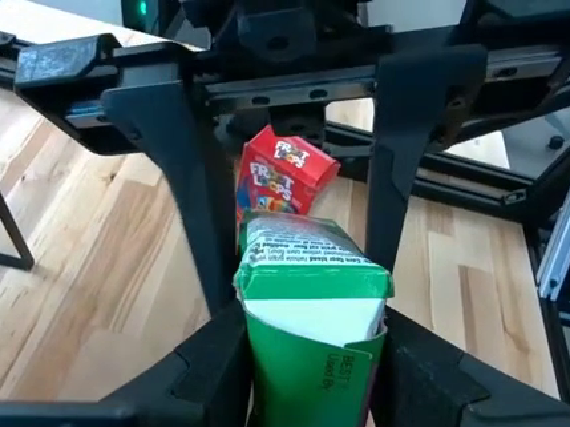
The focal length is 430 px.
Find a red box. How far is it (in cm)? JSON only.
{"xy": [287, 170], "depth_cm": 36.1}
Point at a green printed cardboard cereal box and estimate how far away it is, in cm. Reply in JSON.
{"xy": [314, 290], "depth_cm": 8.4}
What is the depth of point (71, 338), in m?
0.366
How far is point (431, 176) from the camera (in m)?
0.558
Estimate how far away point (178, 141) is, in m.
0.134
